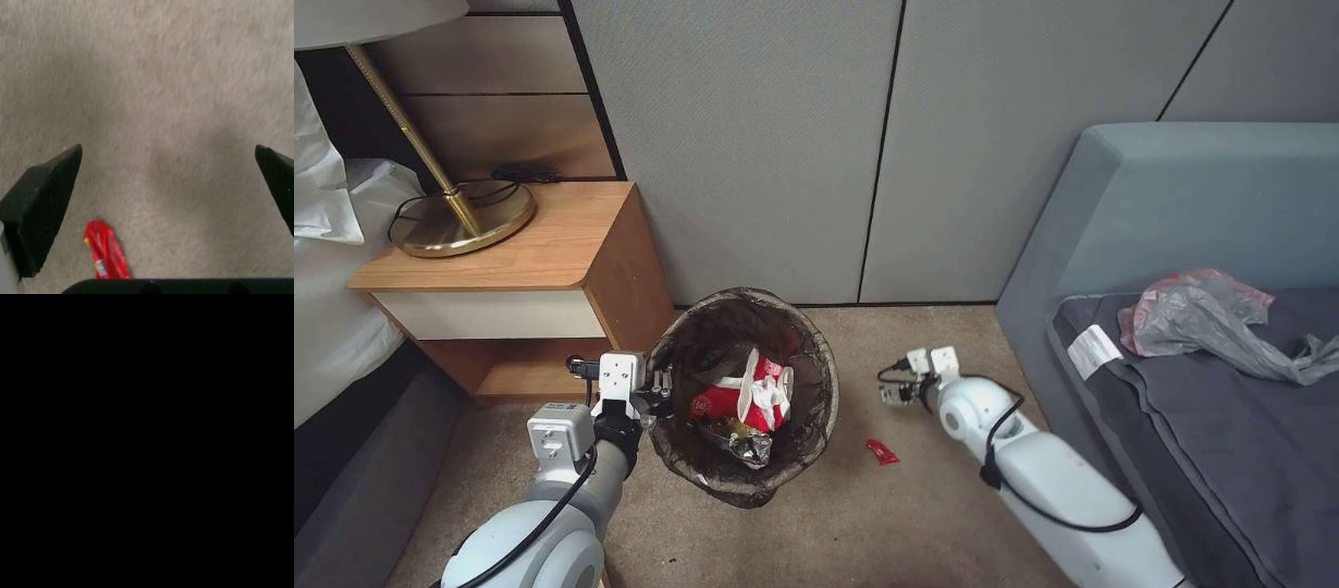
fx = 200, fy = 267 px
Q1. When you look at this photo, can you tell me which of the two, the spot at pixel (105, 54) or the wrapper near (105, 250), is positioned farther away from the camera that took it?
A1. the spot at pixel (105, 54)

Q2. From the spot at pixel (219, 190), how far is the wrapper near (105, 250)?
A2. 14.2 centimetres

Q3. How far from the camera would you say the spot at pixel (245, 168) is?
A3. 24.5 centimetres

